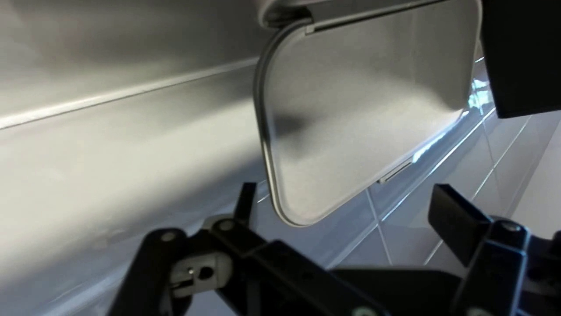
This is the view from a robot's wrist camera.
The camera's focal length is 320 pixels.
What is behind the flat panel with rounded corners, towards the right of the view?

A tiled surface

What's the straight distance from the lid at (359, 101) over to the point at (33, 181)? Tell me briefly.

That's roughly 186 mm.

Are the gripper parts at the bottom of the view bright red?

No, the gripper parts at the bottom are black.

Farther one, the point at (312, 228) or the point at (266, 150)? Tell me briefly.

That would be the point at (312, 228).

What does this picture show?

A flat, silvery panel with rounded corners stands out beside a smooth metallic surface, with grey tiles behind it and your black gripper in the foreground.

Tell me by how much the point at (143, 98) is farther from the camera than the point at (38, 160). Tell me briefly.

About 37 mm further away.

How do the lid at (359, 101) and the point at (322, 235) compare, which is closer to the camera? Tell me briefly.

That would be the lid at (359, 101).

